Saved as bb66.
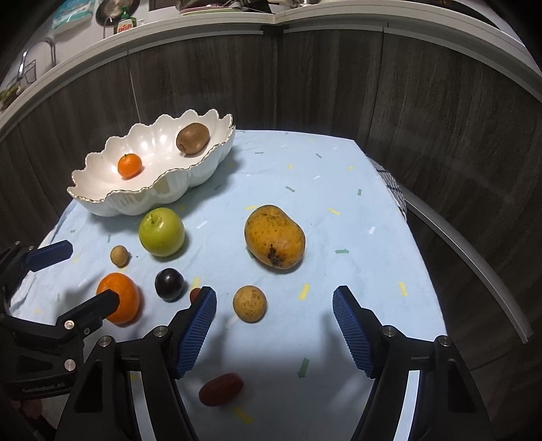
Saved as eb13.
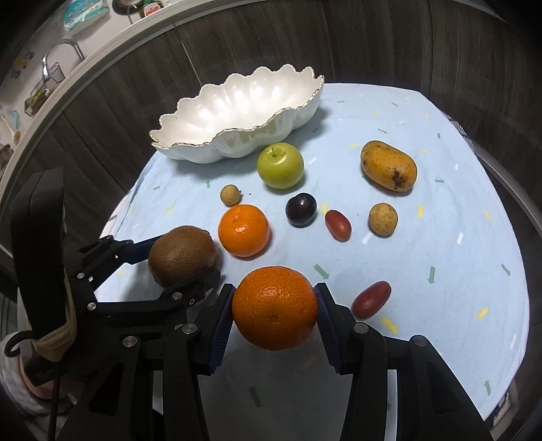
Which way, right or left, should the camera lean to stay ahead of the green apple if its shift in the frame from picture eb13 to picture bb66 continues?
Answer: left
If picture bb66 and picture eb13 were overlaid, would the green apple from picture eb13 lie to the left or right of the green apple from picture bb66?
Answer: right
